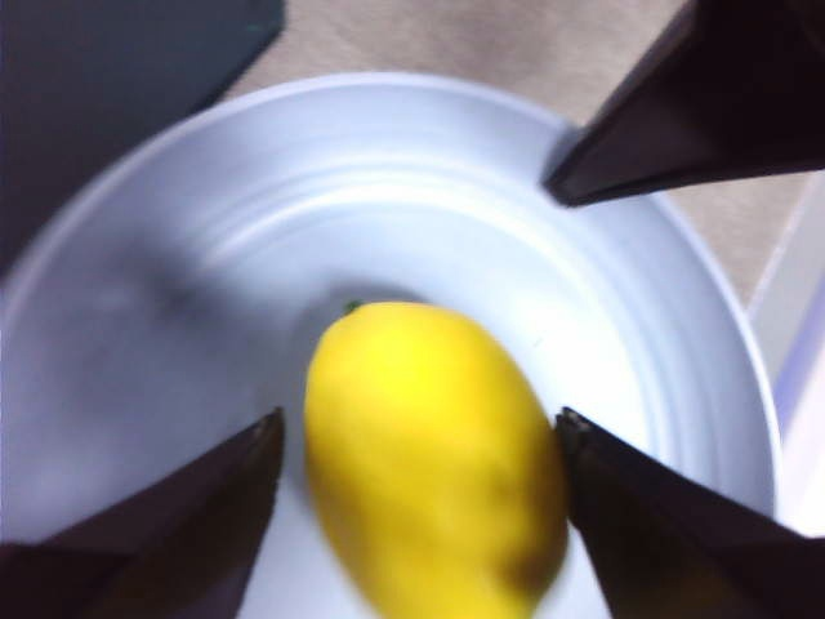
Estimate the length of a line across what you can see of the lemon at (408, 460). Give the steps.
Real span ≈ 4.5 cm
Edge pixels: (306, 460), (558, 460)
Span in pixels = 558 - 306 = 252 px
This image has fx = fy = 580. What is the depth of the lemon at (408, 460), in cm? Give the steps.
Depth = focal length × real span / span in pixels = 580 × 4.5 / 252 = 10.4 cm
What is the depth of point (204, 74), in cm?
25.2
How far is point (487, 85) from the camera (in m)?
0.280
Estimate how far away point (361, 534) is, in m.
0.102
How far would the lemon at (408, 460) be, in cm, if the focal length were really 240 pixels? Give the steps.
Depth = focal length × real span / span in pixels = 240 × 4.5 / 252 = 4.3 cm
